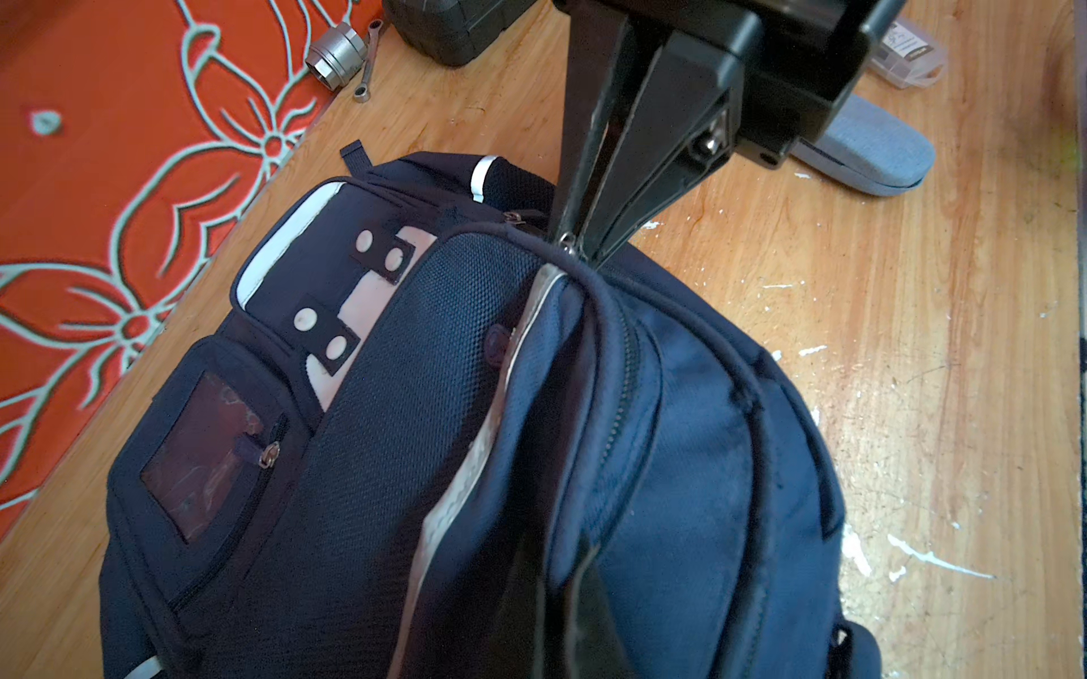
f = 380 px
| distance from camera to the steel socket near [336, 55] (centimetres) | 44.4 |
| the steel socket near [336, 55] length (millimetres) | 68 |
